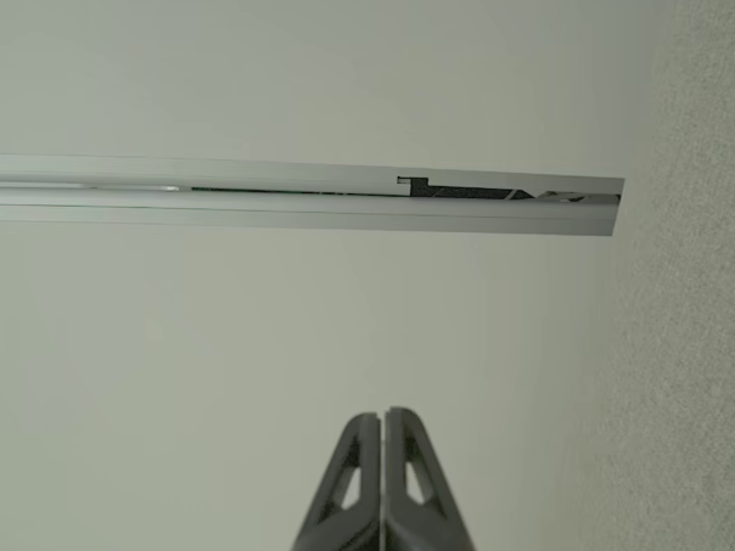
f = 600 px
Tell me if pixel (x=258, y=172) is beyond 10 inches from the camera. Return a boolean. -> true
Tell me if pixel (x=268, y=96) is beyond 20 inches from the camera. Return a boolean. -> true
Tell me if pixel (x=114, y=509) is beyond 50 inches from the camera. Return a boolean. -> false
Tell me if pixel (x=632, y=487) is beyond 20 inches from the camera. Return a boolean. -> false
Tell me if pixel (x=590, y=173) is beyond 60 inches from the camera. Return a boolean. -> false
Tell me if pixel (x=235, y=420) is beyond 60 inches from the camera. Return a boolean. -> false
